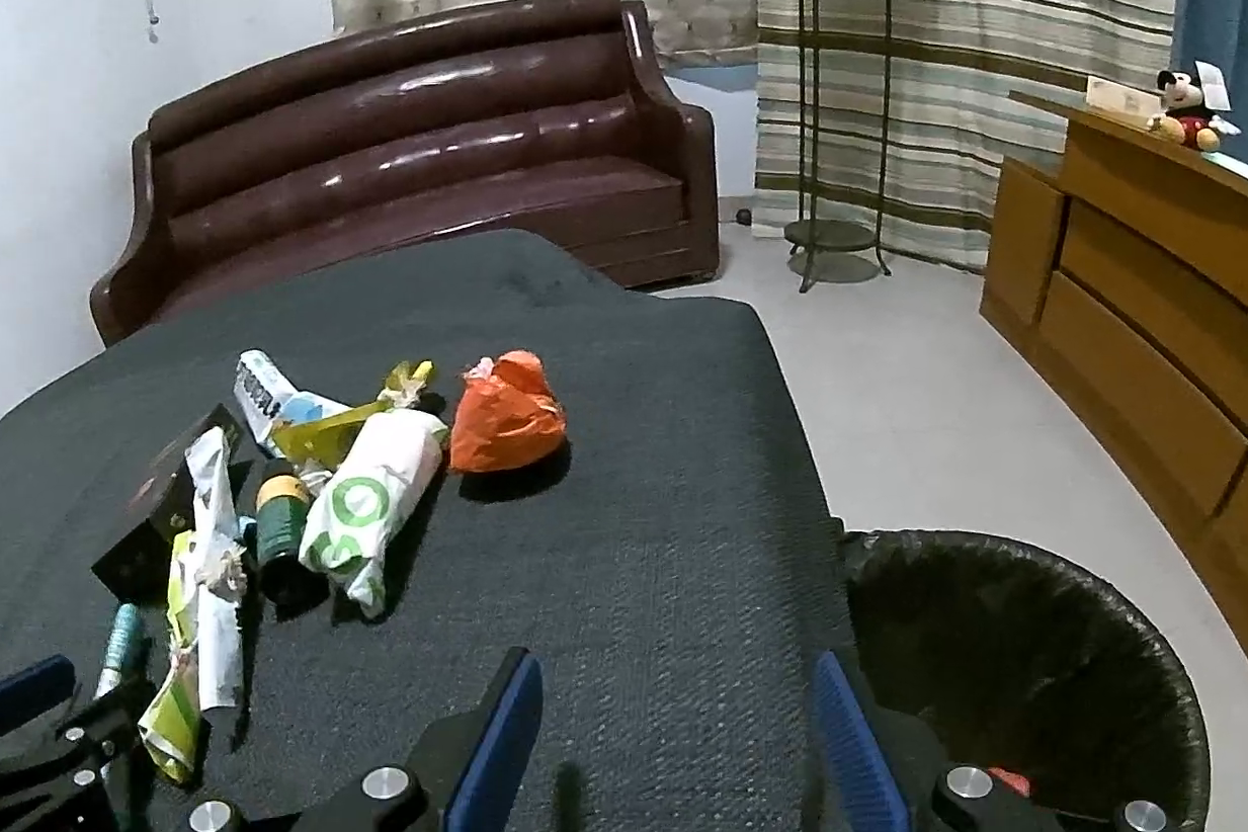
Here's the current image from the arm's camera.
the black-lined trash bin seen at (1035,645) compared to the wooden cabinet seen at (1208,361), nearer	the black-lined trash bin
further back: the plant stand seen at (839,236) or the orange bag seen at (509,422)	the plant stand
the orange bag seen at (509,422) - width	0.038 m
